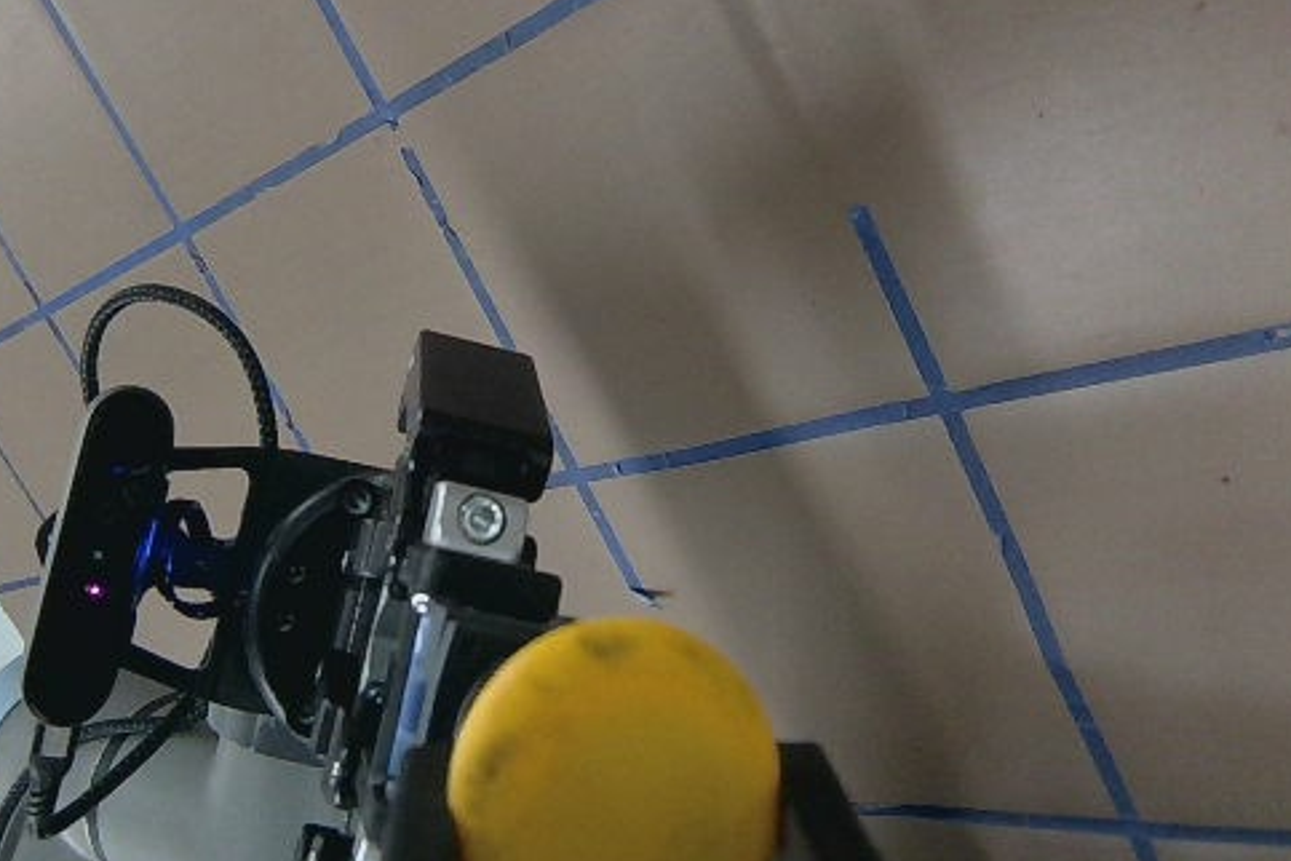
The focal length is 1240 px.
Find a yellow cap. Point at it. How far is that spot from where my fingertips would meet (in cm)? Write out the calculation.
Where the fingertips would meet: at (614, 831), depth ≈ 16.0 cm
Yellow cap: at (618, 803), depth ≈ 13.8 cm
Ahead = object depth - fingertip depth = 13.8 - 16.0 = -2.2 cm
Right of the fingertips ≈ -0.1 cm
Down from the fingertips ≈ -1.1 cm
Distance = √(ahead² + right² + down²) = √((-2.2)² + (-0.1)² + (-1.1)²) = 2.5 cm
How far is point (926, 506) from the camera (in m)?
0.60
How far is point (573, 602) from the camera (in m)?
0.80
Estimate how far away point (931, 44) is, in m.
0.49
